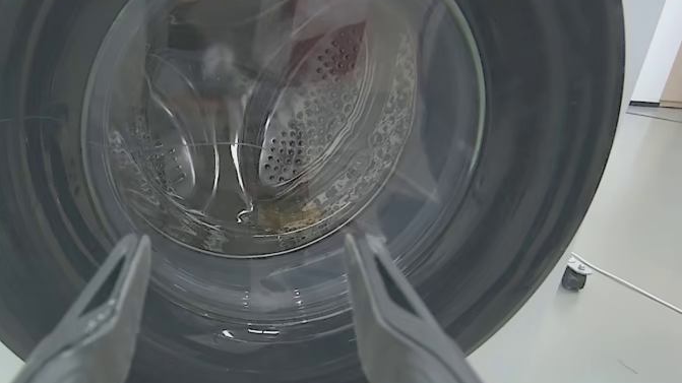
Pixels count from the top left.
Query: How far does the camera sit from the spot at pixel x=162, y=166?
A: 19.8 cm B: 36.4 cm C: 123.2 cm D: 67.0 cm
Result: B: 36.4 cm
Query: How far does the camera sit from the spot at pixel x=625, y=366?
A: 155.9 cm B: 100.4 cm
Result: B: 100.4 cm
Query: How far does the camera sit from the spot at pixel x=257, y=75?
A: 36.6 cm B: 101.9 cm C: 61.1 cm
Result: A: 36.6 cm
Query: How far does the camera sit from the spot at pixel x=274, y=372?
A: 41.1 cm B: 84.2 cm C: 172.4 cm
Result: A: 41.1 cm
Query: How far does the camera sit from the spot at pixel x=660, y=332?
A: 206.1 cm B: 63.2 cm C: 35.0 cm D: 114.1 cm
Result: D: 114.1 cm
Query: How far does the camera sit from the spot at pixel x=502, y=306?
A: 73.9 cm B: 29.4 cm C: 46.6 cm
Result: C: 46.6 cm
